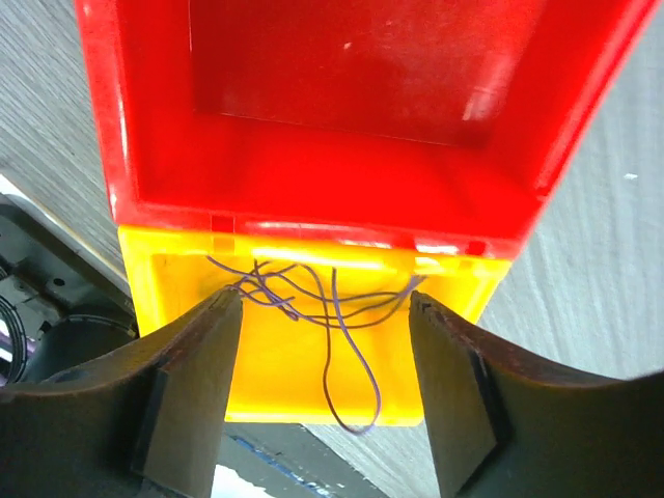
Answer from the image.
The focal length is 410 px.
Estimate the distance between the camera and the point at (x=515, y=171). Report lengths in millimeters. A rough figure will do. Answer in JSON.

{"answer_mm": 181}

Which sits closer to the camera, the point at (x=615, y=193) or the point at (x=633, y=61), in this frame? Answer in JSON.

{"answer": "point at (x=633, y=61)"}

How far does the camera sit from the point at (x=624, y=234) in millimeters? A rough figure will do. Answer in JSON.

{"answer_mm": 252}

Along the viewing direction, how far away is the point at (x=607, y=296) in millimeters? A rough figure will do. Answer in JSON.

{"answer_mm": 286}

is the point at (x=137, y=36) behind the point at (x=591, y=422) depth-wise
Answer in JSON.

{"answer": true}

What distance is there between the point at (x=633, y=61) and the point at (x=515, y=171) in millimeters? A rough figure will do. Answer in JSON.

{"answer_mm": 78}

